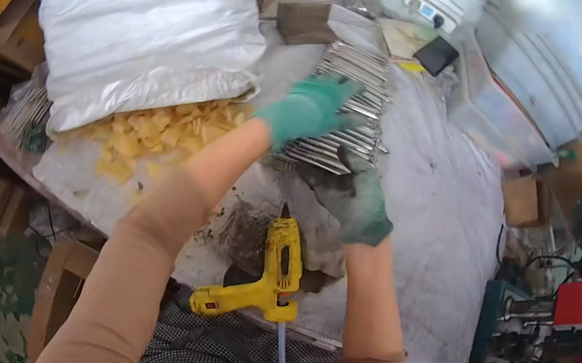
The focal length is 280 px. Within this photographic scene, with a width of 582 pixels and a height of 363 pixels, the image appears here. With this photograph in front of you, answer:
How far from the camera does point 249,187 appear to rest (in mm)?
462

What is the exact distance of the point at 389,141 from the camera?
55.9 cm

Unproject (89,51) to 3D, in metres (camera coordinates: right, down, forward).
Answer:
(-0.316, -0.232, 0.329)

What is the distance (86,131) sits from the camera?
409 mm

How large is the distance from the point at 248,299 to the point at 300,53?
1.692 ft

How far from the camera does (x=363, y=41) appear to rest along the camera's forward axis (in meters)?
0.647

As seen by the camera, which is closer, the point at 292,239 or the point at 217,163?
the point at 217,163

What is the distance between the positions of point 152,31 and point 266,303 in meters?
0.458

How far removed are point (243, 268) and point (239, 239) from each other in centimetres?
4.5

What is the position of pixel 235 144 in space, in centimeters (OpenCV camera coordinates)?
(-6.0, -4.1, 29.7)

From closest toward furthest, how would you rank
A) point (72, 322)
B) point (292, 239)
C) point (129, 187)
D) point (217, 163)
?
point (72, 322), point (217, 163), point (292, 239), point (129, 187)

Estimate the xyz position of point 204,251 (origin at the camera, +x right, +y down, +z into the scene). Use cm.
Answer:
(-13.5, 11.1, 40.9)

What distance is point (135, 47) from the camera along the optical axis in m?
0.360

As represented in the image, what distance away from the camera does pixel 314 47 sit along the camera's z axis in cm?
59.6

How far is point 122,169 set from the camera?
41.3 cm

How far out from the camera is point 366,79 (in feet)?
1.867

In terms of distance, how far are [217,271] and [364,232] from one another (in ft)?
0.786

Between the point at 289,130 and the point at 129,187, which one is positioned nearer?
the point at 289,130

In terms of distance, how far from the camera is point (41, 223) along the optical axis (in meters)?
0.604

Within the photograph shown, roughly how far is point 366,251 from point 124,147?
1.375 ft

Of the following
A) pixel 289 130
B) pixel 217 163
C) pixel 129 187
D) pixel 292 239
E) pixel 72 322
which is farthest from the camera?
pixel 129 187

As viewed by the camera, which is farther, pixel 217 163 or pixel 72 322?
pixel 217 163

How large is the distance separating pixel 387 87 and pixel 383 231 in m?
0.440
